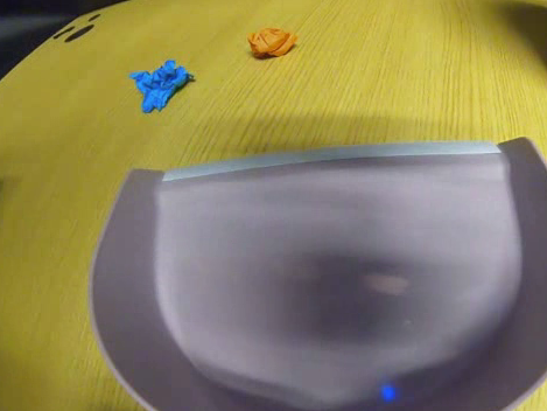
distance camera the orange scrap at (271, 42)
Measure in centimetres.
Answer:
26.2 cm from the camera.
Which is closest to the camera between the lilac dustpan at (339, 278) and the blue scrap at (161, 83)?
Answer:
The lilac dustpan, it seems.
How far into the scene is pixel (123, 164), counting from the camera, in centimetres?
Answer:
It's 24.0 cm away.
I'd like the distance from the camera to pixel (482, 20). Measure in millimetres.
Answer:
It's about 275 mm away.
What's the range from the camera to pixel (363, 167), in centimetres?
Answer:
Roughly 17.8 cm.
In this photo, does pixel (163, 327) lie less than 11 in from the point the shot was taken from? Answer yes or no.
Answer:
Yes
